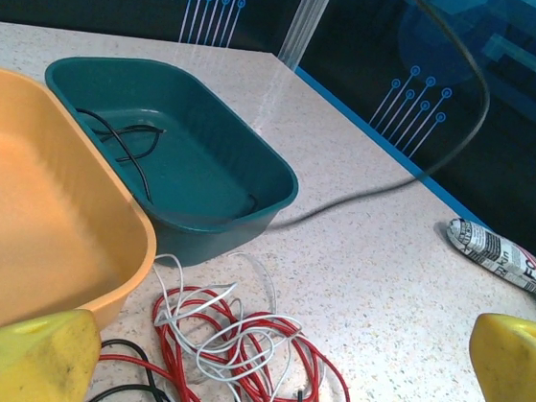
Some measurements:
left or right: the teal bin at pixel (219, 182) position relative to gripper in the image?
Left.
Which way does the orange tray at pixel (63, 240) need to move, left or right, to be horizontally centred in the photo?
Right.
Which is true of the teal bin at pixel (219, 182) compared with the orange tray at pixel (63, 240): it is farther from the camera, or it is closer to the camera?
Farther.
